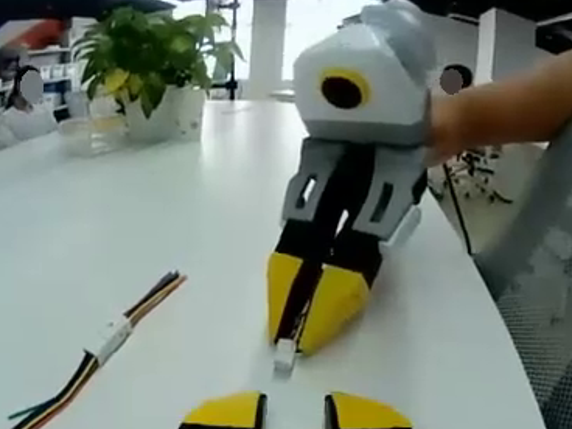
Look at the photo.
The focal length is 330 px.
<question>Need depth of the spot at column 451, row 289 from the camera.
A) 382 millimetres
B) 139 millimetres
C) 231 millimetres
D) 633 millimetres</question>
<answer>C) 231 millimetres</answer>
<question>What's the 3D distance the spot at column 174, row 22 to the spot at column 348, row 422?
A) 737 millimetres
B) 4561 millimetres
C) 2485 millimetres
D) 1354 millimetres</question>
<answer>A) 737 millimetres</answer>
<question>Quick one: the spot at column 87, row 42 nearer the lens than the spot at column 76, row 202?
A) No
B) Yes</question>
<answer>A) No</answer>
